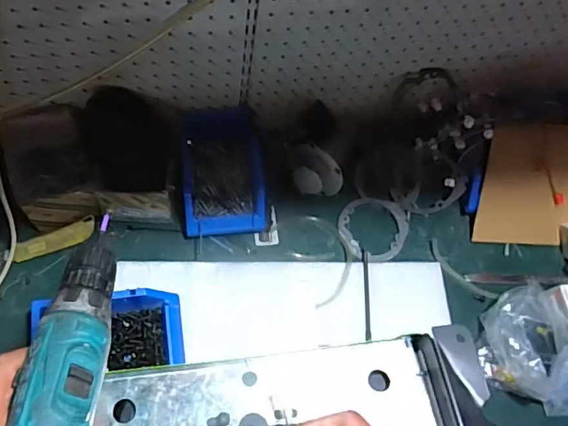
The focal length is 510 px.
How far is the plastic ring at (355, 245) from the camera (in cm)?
78.5
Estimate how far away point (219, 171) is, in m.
0.737
